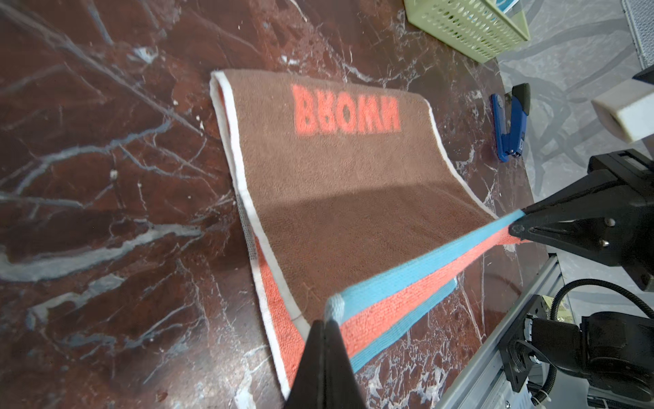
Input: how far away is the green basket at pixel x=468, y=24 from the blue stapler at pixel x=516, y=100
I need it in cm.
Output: approx 20.3 cm
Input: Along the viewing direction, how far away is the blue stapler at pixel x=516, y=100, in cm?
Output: Maybe 47.6 cm.
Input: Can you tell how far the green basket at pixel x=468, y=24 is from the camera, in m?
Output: 0.377 m or so.
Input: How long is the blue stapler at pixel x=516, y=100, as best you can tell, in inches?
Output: About 5.5 in.
